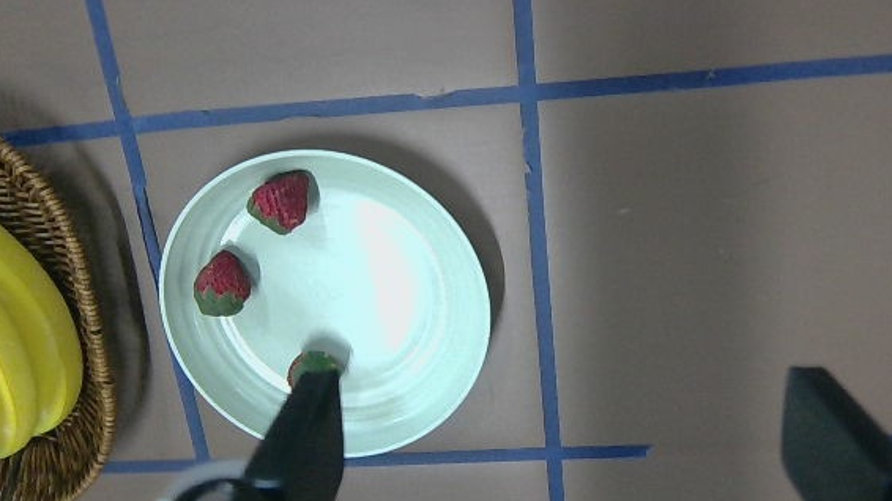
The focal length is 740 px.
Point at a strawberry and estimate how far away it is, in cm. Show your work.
Position in the image: (219, 284)
Endpoints: (200, 310), (243, 266)
Apparent span = √((243 - 200)² + (310 - 266)²) = 62 px
Actual span ≈ 3.4 cm
Depth = focal length · actual span / apparent span = 740 · 3.4 / 62 = 40.6 cm
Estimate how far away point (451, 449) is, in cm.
48.1
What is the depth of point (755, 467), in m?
0.468
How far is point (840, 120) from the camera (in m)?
0.402
